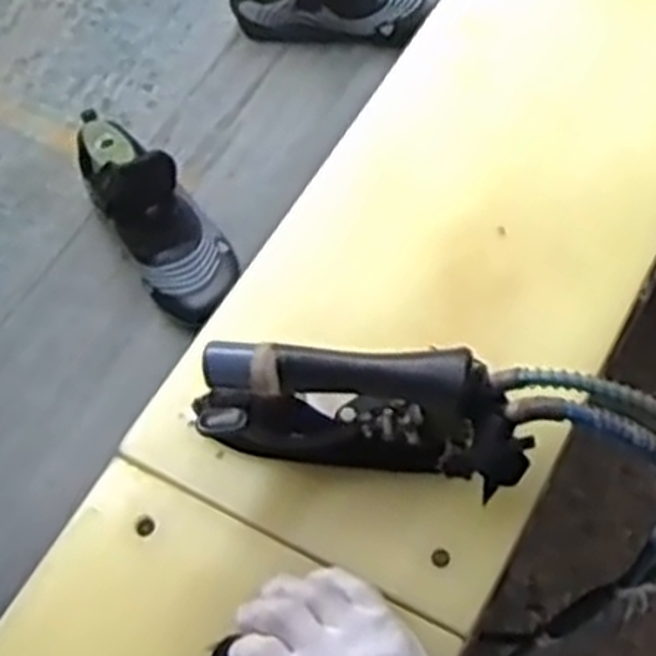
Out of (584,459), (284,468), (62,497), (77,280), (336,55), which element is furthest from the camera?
(584,459)

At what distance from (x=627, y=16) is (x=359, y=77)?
0.241 meters

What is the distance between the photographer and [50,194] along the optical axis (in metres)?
0.882

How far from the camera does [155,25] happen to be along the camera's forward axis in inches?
38.15

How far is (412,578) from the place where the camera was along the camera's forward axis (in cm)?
64.3

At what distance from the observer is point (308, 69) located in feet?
3.039

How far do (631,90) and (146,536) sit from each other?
0.511 metres

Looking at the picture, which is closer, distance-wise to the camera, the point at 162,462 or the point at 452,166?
the point at 162,462

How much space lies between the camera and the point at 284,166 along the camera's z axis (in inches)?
34.44

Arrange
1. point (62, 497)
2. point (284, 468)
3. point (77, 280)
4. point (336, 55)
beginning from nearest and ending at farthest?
point (284, 468) < point (62, 497) < point (77, 280) < point (336, 55)

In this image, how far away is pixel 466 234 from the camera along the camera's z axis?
2.518 ft

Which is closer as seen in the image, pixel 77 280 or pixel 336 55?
pixel 77 280

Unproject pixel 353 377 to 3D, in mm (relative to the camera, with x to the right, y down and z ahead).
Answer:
(16, 29, 611)

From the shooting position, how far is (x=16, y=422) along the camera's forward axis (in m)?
0.790

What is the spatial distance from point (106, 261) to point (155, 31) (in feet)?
0.838

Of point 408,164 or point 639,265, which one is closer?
point 639,265

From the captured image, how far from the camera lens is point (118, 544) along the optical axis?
0.676 meters

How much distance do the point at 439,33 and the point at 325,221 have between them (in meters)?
0.212

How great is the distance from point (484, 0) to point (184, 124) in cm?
28.5

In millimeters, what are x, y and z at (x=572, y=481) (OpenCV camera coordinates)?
(346, 218, 1413)

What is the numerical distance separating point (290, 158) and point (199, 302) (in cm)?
16.5

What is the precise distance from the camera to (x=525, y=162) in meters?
0.790

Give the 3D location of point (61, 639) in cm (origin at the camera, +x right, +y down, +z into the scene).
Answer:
(-16.4, 19.3, 65.4)
